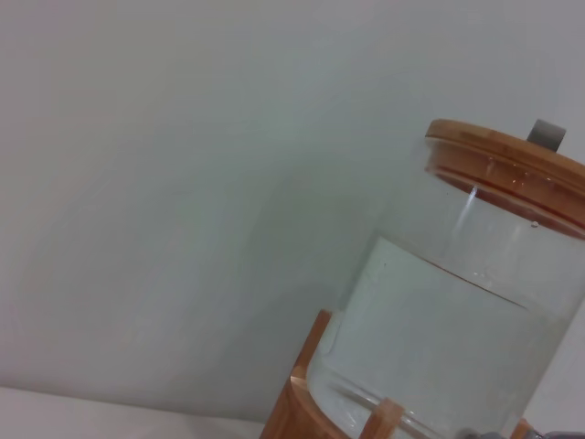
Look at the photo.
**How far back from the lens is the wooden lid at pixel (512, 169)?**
around 0.333 m

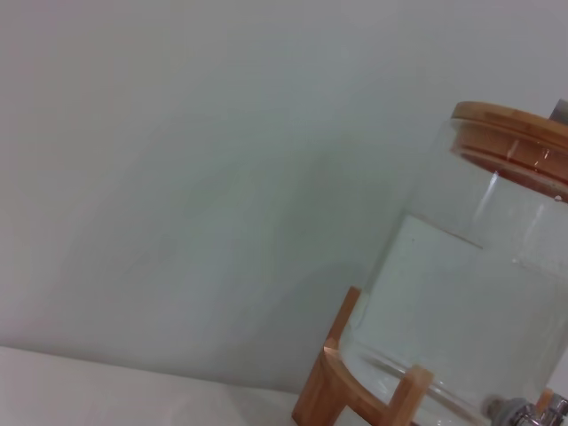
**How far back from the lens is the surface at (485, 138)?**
around 0.361 m

